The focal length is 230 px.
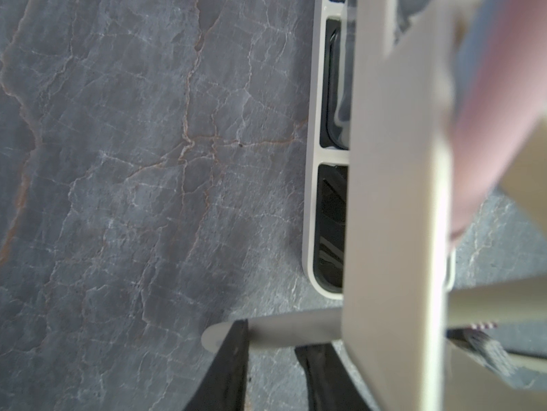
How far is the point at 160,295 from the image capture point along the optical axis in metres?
0.141

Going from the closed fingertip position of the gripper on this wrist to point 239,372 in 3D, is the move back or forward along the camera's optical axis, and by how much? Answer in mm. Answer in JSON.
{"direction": "back", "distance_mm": 18}

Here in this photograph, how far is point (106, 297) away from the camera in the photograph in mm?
140

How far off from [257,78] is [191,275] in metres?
0.122

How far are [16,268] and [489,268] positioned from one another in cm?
29.1

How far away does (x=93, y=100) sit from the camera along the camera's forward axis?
0.464ft

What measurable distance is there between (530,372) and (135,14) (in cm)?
32.3

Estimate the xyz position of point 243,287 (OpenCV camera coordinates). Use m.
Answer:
(-0.018, 0.047, 0.142)

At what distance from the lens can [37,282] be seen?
0.457ft

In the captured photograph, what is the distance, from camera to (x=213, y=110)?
0.469 ft

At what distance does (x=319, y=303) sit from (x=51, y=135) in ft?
0.628

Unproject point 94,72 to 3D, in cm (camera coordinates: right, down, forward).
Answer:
(-11.2, -7.8, 14.2)

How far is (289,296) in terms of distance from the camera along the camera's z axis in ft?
0.467

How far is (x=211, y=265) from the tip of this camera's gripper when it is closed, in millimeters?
61

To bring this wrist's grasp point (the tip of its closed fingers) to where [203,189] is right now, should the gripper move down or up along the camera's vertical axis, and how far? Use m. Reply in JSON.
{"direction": "up", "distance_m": 0.059}

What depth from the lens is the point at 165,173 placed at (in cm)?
14.2

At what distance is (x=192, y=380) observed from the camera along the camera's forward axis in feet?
0.461

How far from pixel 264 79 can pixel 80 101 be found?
11.5cm

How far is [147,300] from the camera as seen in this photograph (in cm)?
14.1

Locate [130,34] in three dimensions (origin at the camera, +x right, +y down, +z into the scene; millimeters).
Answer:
(-90, -100, 143)

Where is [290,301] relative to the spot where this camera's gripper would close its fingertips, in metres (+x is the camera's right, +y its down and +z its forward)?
(0.011, 0.006, 0.046)

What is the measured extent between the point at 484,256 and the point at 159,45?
238 mm
